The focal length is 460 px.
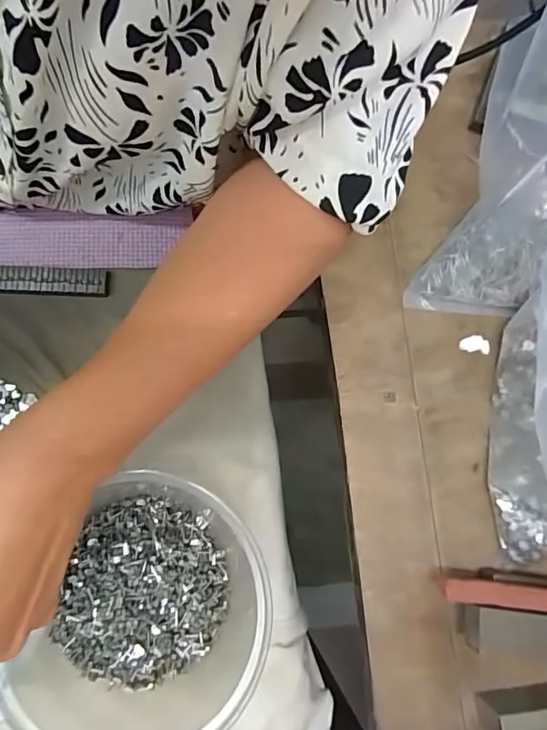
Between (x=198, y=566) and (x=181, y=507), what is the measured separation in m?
0.04

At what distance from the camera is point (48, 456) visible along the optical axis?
166 mm

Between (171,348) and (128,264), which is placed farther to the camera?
(128,264)

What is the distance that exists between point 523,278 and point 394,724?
292 millimetres

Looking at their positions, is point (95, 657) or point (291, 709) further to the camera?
point (291, 709)

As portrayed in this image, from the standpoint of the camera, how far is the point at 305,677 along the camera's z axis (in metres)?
0.32

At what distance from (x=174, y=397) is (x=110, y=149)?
0.13 meters

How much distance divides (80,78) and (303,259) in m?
0.13

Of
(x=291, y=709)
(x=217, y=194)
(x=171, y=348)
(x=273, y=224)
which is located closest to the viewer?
(x=171, y=348)

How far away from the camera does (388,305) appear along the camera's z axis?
33.1 centimetres

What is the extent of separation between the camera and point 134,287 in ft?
1.08

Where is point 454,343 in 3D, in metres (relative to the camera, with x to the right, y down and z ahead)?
(0.121, -0.015, 0.336)

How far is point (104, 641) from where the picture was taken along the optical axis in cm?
25.9

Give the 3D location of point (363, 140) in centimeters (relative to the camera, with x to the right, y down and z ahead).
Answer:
(3.7, -9.7, 20.6)

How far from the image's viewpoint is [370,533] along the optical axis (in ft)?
0.99

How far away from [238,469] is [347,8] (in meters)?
0.26

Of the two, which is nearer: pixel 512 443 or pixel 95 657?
pixel 95 657

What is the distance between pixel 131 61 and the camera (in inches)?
7.06

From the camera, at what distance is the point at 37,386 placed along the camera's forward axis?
301mm

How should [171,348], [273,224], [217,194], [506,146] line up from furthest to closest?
[506,146], [217,194], [273,224], [171,348]

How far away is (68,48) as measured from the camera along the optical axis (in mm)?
181

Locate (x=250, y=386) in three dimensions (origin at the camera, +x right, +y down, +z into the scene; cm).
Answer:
(-1.9, 1.6, 33.4)

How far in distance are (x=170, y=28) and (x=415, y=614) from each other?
33.1cm
